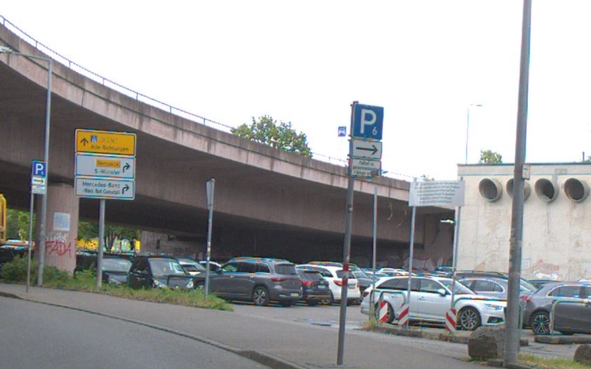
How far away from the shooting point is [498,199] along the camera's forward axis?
192ft

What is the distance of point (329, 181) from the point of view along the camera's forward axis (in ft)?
224

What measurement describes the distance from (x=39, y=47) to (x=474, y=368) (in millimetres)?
32740

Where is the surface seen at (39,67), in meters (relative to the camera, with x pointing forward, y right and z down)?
(44.45, -9.74, -4.23)

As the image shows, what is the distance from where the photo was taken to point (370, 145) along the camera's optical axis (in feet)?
49.0

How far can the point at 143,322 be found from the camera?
23758mm

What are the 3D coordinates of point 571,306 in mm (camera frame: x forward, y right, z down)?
(30674, 7279, 3071)

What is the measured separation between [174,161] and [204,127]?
427cm

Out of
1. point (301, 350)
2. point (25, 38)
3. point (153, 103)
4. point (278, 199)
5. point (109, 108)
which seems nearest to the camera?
point (301, 350)

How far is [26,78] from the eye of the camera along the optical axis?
43408mm

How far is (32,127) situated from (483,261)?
2315 centimetres

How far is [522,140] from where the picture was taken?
15.7 meters

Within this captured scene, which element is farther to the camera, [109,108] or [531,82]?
[109,108]

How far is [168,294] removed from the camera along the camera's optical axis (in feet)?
107

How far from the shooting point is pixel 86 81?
48.6 m

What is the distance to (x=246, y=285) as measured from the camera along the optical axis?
4328cm

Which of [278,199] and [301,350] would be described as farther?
[278,199]

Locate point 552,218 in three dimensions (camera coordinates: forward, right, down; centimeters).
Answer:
(5706, 1255, 161)

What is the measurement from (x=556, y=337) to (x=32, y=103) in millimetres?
26901

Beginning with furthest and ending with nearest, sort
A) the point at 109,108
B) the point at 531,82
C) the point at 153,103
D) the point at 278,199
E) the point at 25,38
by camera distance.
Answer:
1. the point at 278,199
2. the point at 153,103
3. the point at 109,108
4. the point at 25,38
5. the point at 531,82

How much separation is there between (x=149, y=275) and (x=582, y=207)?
26.5 m

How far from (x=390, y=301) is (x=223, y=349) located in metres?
16.4
